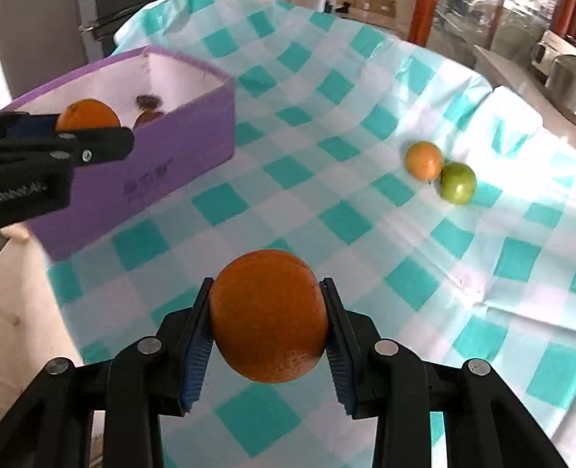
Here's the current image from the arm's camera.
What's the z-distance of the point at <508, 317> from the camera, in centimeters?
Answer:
28.0 centimeters
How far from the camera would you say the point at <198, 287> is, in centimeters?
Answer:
30.6 centimeters
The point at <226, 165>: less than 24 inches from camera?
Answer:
yes
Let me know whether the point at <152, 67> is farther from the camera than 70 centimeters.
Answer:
no
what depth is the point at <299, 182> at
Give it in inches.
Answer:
16.6 inches
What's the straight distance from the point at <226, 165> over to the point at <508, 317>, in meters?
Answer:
0.411 meters
